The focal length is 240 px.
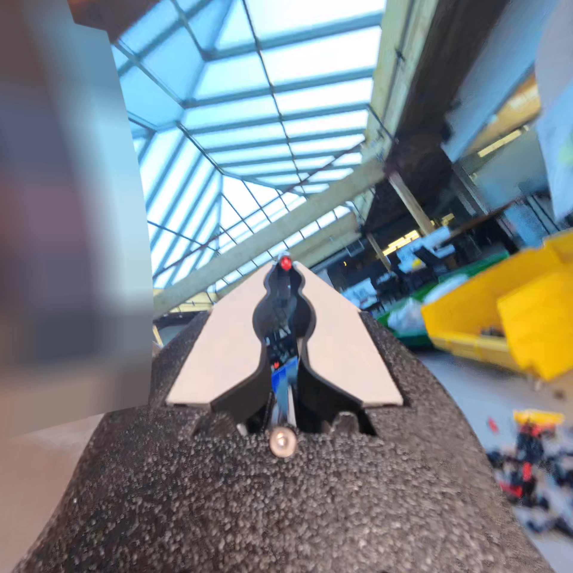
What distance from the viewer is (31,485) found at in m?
0.203

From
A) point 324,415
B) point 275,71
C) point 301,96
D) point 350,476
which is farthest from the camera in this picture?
point 301,96

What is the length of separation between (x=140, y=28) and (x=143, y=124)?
4.306 feet

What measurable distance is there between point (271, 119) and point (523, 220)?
17.583 ft

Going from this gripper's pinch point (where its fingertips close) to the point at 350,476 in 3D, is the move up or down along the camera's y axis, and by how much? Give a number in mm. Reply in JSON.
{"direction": "down", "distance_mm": 51}

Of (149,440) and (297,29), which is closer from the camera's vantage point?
(149,440)

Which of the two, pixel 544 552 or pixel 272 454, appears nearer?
pixel 272 454

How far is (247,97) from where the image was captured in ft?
14.232

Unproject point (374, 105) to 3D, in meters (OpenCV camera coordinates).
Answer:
(1.677, -3.424, 4.556)

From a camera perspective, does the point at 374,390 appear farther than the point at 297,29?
No

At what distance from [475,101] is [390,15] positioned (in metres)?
2.157

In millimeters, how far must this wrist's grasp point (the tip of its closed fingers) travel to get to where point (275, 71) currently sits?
5216

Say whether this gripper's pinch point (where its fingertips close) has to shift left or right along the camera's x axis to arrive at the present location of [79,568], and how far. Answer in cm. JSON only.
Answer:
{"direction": "left", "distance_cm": 3.1}

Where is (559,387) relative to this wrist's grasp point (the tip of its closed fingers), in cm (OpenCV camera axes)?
(29.3, 12.3, 10.5)

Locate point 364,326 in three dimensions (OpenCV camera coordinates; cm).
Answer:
(2.8, 1.4, 8.8)

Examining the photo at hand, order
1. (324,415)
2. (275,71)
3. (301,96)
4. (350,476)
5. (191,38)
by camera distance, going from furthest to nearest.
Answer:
(301,96) > (275,71) > (191,38) > (324,415) > (350,476)

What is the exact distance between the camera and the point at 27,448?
216 millimetres

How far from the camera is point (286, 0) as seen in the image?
10.421 ft

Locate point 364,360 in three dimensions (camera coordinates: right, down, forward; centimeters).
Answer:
(2.4, 2.3, 7.5)

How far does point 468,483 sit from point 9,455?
0.333m

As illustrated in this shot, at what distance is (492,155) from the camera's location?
4.544 metres

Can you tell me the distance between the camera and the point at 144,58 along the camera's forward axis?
3.341 meters

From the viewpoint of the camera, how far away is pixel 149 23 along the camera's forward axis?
303.0cm

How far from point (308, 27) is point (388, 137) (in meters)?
2.266

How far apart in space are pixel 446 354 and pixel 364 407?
0.523m

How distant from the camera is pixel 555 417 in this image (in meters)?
0.223

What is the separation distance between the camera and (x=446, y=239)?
10.361 feet
